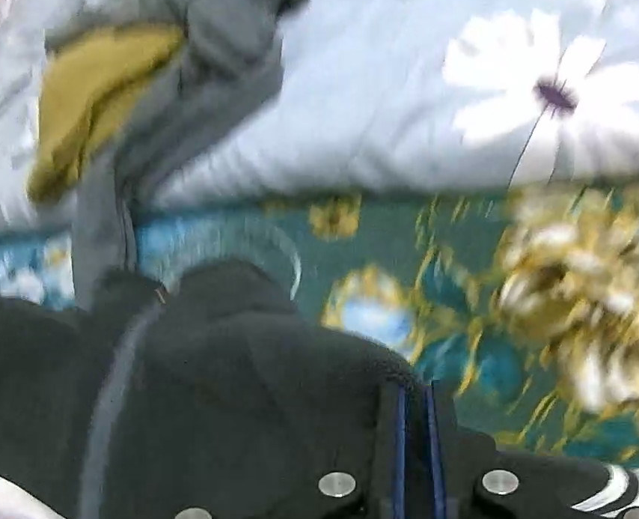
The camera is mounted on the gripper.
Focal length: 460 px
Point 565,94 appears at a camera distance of 33.1 cm.
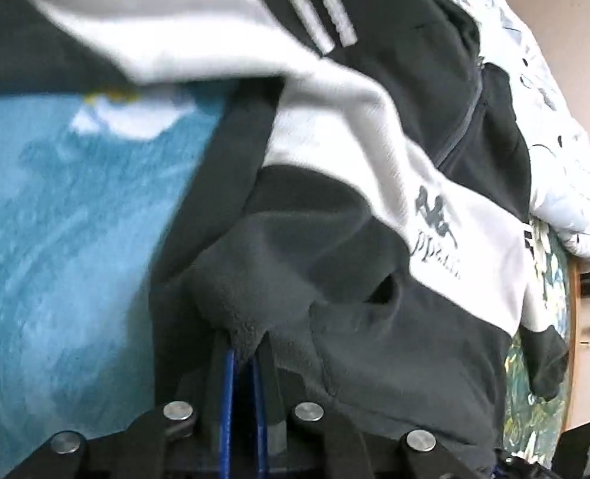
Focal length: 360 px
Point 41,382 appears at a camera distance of 13.1 cm.
